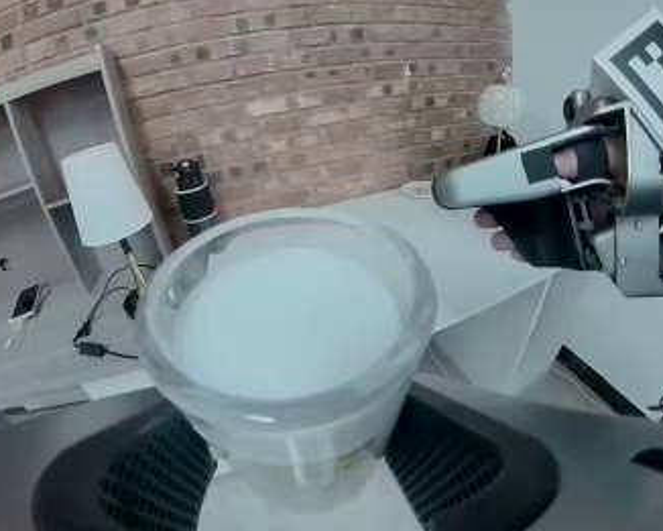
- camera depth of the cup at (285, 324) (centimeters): 6.5
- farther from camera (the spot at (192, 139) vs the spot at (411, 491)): spot at (192, 139)
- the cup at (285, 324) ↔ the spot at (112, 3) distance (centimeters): 91.9
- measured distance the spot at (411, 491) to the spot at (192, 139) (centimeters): 86.3
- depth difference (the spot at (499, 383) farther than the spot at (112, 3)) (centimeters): 57.9
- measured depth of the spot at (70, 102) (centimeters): 54.1
